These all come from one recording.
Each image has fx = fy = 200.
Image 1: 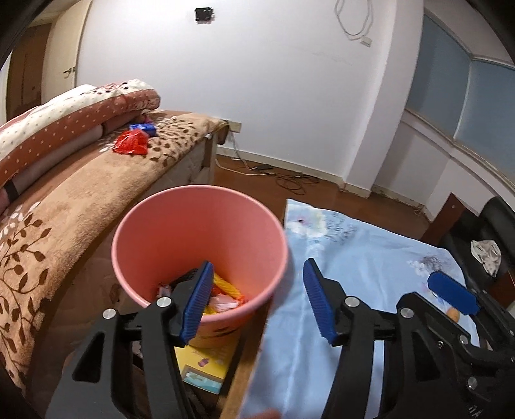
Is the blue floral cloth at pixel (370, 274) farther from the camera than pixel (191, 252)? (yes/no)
no
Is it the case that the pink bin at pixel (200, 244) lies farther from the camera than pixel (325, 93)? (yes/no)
no
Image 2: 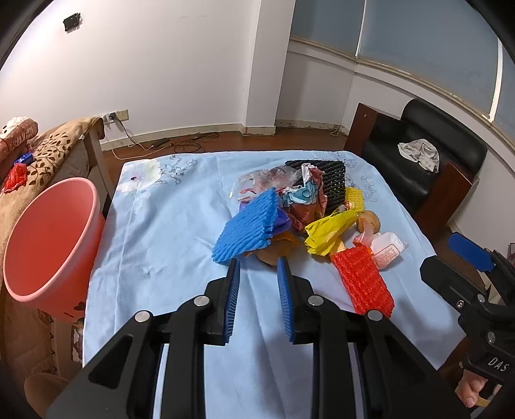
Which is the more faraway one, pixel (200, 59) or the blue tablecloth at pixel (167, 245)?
pixel (200, 59)
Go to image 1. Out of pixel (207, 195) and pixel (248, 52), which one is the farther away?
pixel (248, 52)
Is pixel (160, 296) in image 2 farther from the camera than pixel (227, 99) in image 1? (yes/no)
no
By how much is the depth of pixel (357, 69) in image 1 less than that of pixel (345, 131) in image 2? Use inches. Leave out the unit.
38.8
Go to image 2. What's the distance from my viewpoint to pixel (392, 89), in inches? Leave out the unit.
51.7
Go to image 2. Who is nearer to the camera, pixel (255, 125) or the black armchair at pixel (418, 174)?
black armchair at pixel (418, 174)
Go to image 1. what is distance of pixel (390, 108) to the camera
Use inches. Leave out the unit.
44.9
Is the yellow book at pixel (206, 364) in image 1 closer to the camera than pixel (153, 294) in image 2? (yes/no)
no
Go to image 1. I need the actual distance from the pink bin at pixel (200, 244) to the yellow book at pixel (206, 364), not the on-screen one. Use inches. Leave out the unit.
9.3
